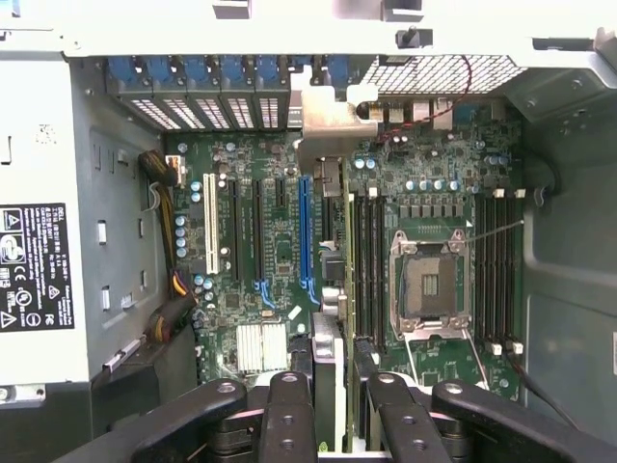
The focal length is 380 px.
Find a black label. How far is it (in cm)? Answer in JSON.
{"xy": [34, 265], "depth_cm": 18.9}
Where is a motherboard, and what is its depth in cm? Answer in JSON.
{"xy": [280, 261], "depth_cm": 34.1}
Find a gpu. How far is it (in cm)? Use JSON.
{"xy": [328, 342], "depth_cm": 13.7}
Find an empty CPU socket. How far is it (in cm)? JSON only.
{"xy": [428, 280], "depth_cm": 35.1}
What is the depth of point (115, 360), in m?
0.22
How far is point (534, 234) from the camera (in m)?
0.35
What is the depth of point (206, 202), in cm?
32.2
